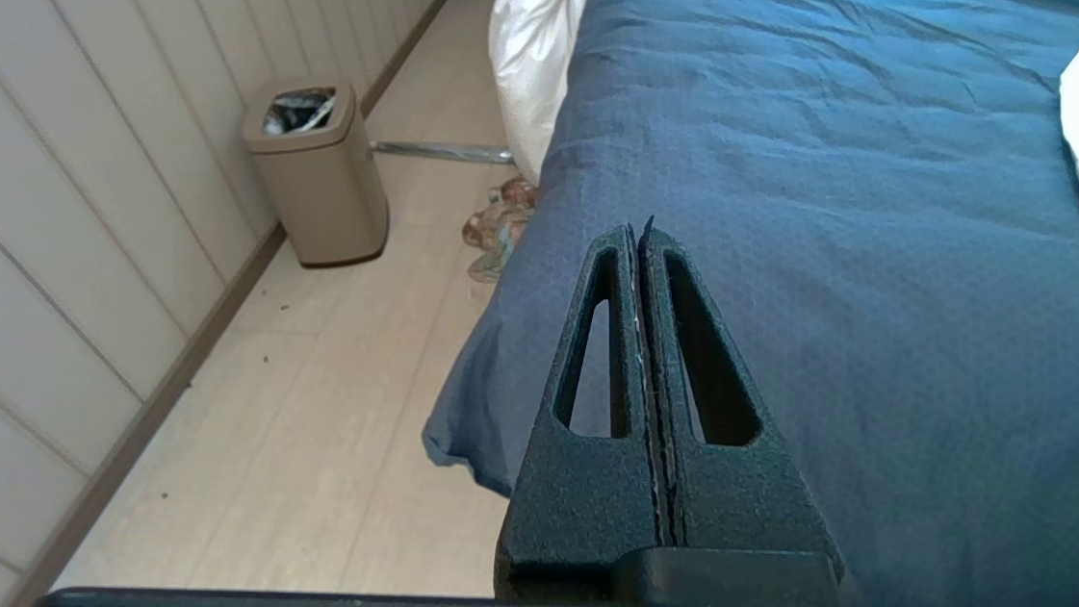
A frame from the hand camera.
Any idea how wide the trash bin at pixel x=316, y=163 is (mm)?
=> 170 mm or so.
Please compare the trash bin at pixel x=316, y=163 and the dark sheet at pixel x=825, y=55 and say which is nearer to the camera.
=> The dark sheet is closer.
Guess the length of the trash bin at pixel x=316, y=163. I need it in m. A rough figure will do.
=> Around 0.33 m, longest side.
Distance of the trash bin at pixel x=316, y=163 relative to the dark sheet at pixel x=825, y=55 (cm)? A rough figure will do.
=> I'd say 78 cm.
